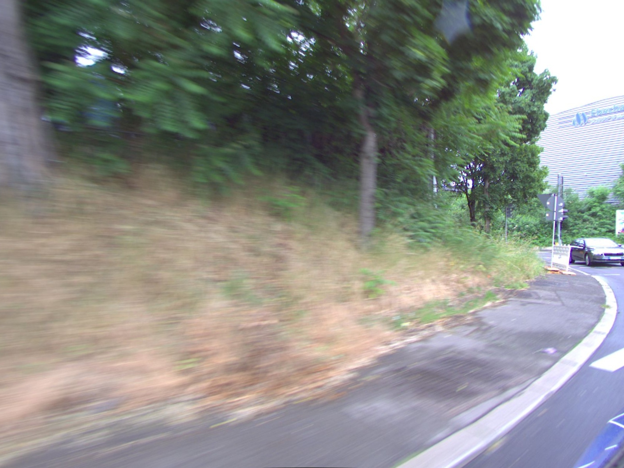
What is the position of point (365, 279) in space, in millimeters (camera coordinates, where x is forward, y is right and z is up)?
(5832, 799, -659)

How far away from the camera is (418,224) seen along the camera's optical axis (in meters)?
8.23

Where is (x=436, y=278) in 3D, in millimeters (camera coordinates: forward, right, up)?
(8066, 2598, -893)

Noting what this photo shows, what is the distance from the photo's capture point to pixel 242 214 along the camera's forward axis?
662 centimetres

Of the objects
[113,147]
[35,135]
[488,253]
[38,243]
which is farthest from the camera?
[488,253]

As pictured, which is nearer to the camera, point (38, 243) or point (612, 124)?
point (38, 243)

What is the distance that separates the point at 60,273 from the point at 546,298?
9058mm

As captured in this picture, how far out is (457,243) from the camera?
32.4 feet

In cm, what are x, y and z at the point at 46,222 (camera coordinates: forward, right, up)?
(446, -307, 13)

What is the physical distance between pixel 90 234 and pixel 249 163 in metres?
3.56

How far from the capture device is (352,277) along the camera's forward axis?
5.83 metres

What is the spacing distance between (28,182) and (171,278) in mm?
2095

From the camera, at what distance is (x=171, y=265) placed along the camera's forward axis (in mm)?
4744

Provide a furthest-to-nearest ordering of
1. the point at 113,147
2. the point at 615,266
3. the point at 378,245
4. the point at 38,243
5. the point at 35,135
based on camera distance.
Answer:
the point at 615,266
the point at 378,245
the point at 113,147
the point at 35,135
the point at 38,243

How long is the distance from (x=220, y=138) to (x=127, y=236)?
334cm

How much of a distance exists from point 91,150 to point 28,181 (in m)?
1.20

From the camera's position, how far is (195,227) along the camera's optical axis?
555 cm

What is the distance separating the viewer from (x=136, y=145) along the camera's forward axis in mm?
6166

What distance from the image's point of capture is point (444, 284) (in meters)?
8.09

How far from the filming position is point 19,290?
11.7ft

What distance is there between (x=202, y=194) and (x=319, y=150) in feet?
16.8

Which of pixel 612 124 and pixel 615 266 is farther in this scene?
pixel 612 124
